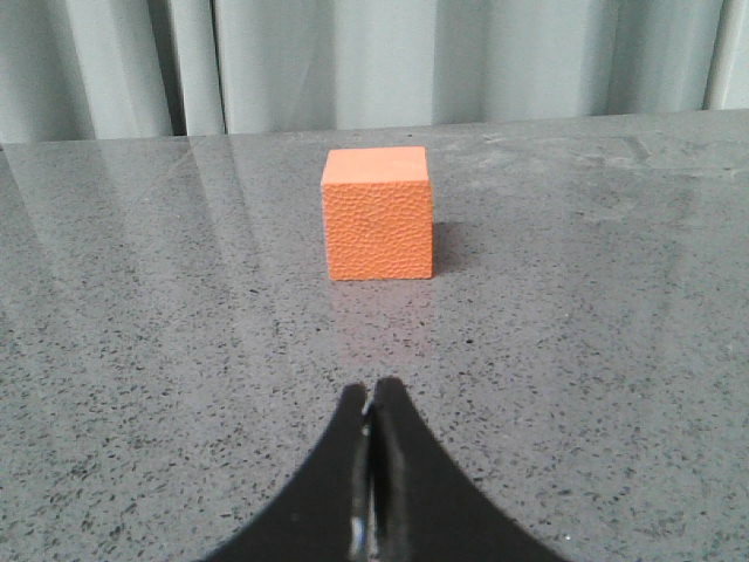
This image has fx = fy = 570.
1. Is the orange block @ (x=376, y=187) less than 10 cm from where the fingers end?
No
